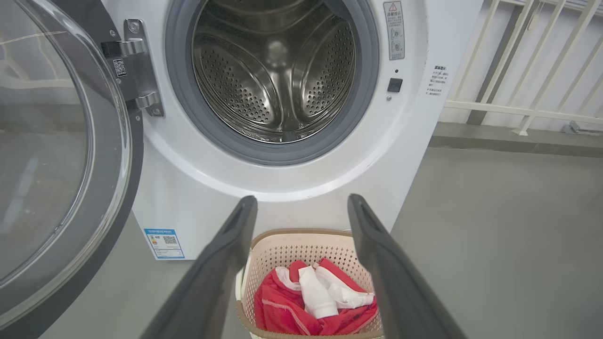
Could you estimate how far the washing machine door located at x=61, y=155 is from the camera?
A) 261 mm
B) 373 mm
A) 261 mm
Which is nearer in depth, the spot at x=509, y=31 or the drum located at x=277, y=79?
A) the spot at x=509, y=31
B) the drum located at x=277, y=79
B) the drum located at x=277, y=79
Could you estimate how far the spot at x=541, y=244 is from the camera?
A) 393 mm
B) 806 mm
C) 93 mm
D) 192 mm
B) 806 mm
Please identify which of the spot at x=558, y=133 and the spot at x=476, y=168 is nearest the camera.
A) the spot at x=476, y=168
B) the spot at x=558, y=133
A) the spot at x=476, y=168
